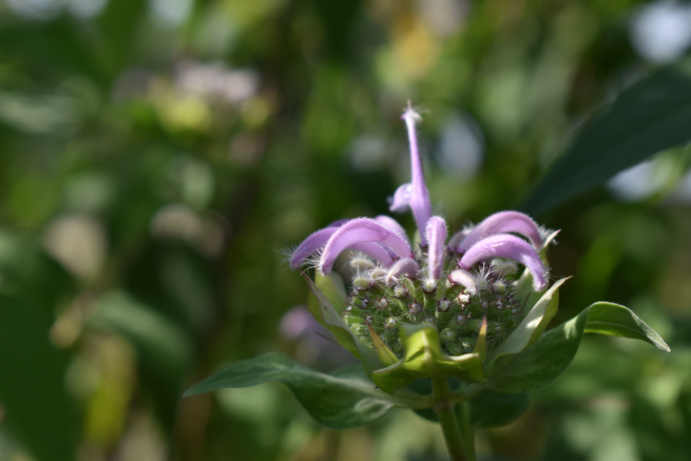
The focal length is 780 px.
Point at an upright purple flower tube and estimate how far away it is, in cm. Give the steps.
Position in the image: (416, 184)
Opposite edges: (408, 101), (422, 244)
Size in pixels = √((422 - 408)² + (244 - 101)²) = 144 px
True size ≈ 1.9 cm
Depth = focal length × true size / size in pixels = 780 × 1.9 / 144 = 10.3 cm
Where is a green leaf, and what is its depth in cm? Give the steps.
Position in the image: (315, 390)
Opposite edges: (193, 386), (429, 404)
Size in pixels = √((429 - 193)² + (404 - 386)²) = 237 px
True size ≈ 2.7 cm
Depth = focal length × true size / size in pixels = 780 × 2.7 / 237 = 8.9 cm
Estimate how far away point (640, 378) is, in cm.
12.1
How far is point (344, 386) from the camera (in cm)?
9.2
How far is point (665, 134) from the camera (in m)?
0.09
